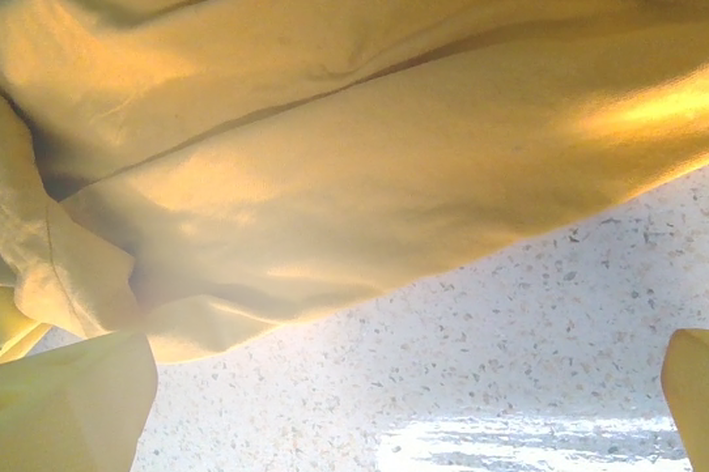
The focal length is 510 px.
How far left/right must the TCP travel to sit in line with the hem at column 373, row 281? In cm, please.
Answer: left by 1.2cm
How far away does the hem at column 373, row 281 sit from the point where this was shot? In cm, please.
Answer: 20.3cm
